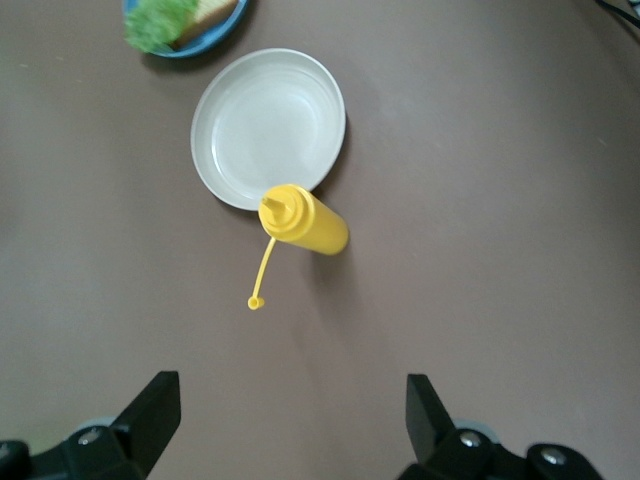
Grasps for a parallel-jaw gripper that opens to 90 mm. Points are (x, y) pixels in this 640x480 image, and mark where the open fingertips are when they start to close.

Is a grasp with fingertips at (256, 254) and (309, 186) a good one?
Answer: Yes

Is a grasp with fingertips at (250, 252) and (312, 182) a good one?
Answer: Yes

